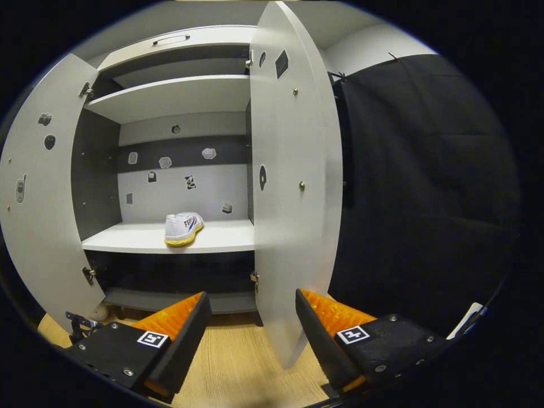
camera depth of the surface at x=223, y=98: 474 millimetres.
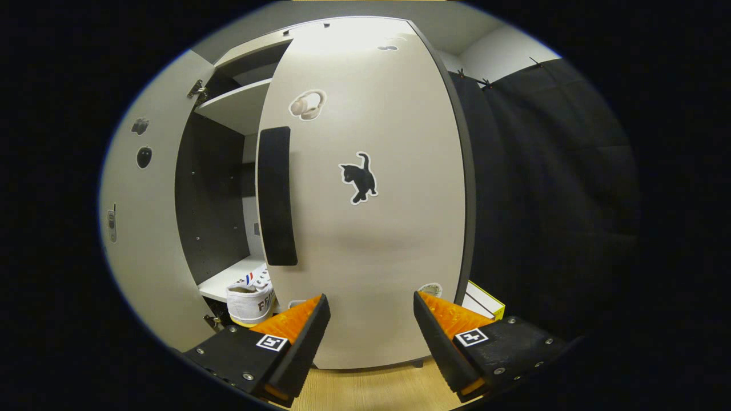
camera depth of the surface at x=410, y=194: 196 millimetres.
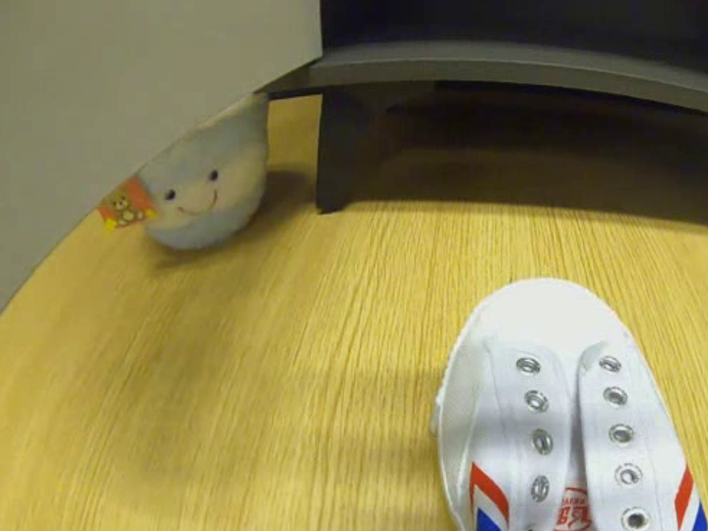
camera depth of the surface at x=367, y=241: 305 millimetres.
